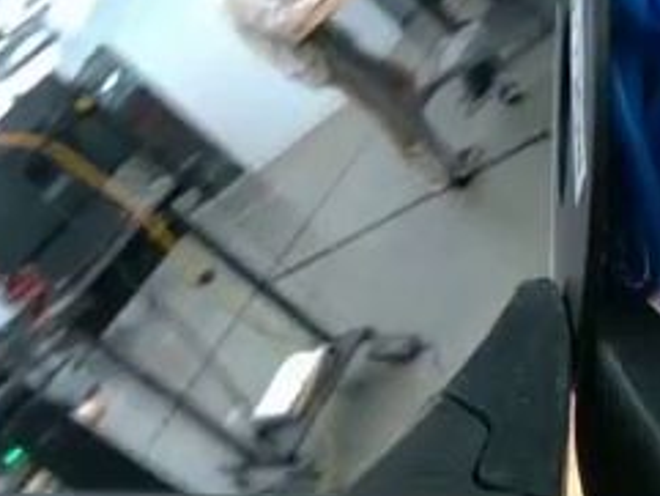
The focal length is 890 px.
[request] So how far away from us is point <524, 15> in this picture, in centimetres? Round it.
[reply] Seen from the camera, point <524, 15> lies at a depth of 337 cm.
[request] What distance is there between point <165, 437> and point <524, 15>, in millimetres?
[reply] Between point <165, 437> and point <524, 15>, the distance is 2173 mm.
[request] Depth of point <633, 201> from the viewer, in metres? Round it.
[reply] Seen from the camera, point <633, 201> lies at a depth of 0.10 m.
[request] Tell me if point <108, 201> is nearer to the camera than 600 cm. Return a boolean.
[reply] true
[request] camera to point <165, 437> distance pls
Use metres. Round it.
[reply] The camera sees point <165, 437> at a depth of 3.72 m.
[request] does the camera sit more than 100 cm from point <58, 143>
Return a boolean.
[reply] true
